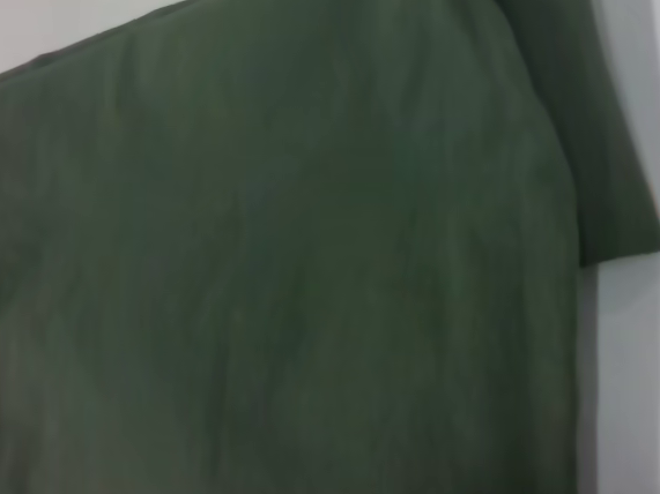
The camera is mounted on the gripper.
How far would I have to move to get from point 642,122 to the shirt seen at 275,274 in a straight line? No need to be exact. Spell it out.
five inches
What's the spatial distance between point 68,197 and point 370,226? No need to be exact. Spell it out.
six inches
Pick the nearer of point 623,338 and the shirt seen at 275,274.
point 623,338
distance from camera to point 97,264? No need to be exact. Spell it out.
twelve inches
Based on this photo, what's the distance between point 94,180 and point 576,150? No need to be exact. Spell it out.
eight inches
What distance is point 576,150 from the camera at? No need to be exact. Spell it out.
eight inches
